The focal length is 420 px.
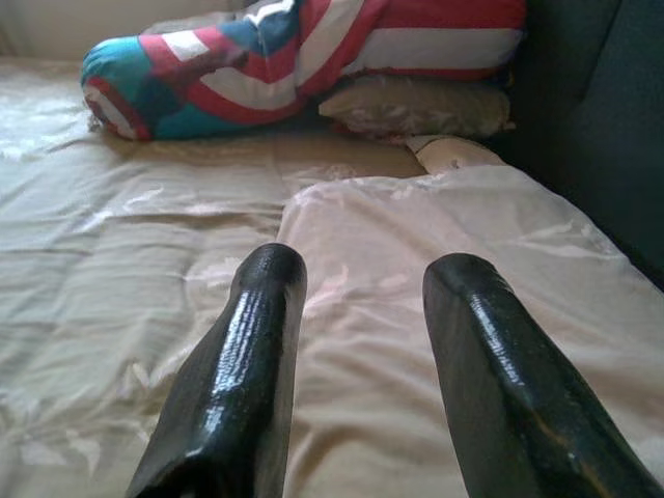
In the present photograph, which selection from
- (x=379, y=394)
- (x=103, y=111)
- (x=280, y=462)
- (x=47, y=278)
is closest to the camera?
(x=280, y=462)

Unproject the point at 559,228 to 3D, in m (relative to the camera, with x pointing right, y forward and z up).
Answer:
(0.251, 0.464, 0.022)

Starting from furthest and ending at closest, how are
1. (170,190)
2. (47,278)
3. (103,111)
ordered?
(103,111)
(170,190)
(47,278)

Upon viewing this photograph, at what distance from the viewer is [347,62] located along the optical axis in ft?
2.60

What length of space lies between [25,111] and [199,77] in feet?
1.43

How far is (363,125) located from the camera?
2.895 feet

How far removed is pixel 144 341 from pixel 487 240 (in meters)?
0.38

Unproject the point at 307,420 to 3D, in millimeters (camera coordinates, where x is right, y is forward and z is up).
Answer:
(-19, 284, -117)

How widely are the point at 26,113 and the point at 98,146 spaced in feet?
0.80

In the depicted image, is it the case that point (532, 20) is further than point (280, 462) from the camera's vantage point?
Yes

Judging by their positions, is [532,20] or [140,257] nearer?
[140,257]

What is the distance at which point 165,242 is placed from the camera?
1.953 ft

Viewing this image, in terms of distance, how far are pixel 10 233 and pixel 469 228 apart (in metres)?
0.61

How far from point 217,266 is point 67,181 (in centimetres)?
34.8

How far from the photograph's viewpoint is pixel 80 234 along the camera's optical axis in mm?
588

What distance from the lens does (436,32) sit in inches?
30.61

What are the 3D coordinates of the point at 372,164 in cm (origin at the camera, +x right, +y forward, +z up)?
(7.7, 84.9, 17.0)

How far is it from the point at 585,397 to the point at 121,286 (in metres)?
0.54

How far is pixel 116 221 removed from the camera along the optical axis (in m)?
0.62

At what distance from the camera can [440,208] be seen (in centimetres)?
50.3

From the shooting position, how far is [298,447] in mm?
277

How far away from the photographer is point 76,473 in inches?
12.83

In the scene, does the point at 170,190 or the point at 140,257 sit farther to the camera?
the point at 170,190
